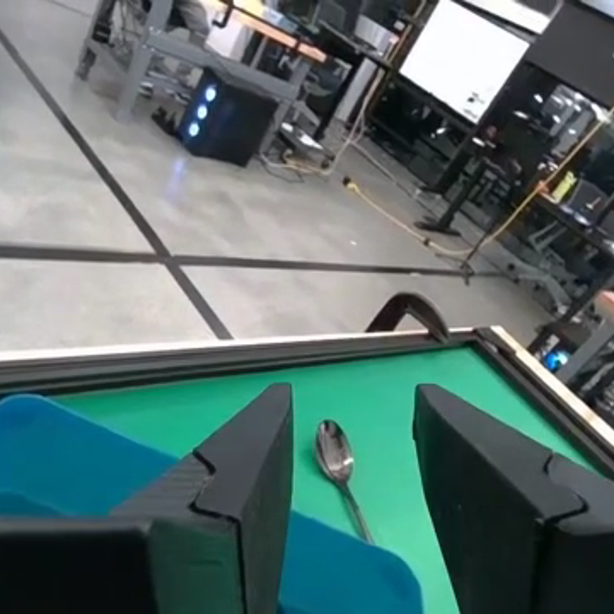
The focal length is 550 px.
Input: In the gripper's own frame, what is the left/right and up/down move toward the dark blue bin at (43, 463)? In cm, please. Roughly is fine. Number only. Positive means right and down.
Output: [-15, 12]
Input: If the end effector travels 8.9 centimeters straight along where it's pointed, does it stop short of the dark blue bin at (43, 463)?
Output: Yep
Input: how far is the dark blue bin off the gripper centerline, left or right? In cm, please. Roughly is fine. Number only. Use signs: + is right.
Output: -15
